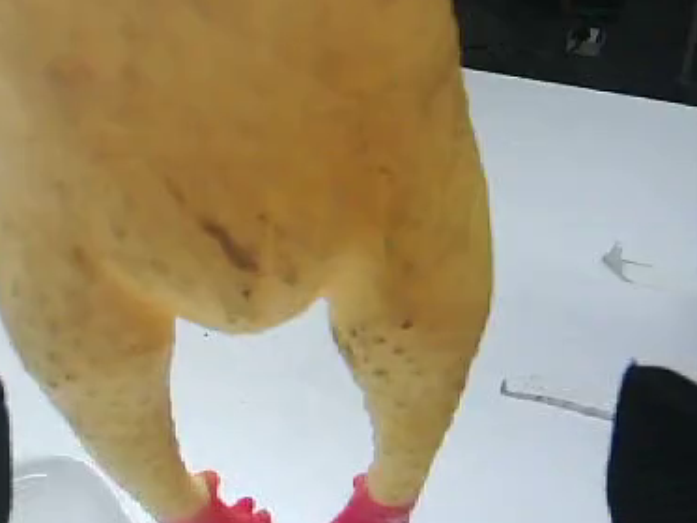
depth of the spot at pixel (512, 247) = 55 centimetres
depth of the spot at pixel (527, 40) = 235 centimetres
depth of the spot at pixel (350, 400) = 45 centimetres
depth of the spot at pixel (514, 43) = 232 centimetres
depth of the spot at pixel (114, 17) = 12 centimetres
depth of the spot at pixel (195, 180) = 13 centimetres
